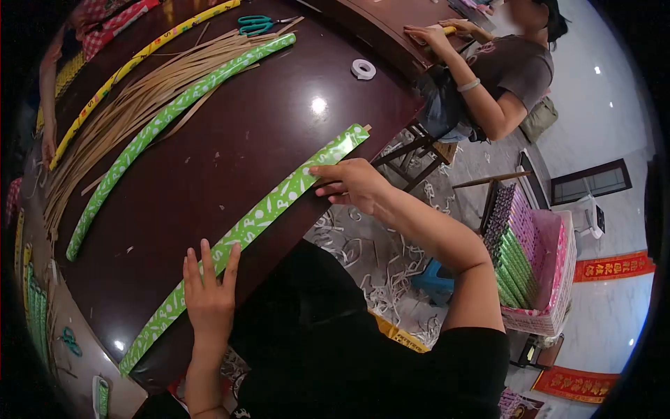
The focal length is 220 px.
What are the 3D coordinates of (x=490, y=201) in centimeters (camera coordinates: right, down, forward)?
(91.5, -5.4, 101.5)

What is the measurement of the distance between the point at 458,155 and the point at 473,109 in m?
1.333

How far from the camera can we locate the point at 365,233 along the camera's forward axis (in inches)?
48.00

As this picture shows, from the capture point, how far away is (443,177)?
1417mm

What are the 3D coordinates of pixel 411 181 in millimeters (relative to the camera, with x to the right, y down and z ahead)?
(428, -162, 1139)

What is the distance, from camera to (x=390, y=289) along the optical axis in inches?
47.44

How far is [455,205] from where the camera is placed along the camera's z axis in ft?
4.733

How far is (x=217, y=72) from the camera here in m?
0.294

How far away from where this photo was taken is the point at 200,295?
0.222m

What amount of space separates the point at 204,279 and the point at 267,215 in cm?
13.1

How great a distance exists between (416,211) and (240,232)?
24.9 cm

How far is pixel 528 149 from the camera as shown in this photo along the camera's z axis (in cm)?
204.8

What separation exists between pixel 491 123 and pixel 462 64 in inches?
6.33

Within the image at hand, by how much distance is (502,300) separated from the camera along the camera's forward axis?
71.9 cm

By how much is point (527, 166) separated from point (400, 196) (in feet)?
9.351

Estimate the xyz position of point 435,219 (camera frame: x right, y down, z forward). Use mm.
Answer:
(144, 13, 283)

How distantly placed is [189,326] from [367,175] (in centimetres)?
34.5

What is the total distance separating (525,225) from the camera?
2.894 feet
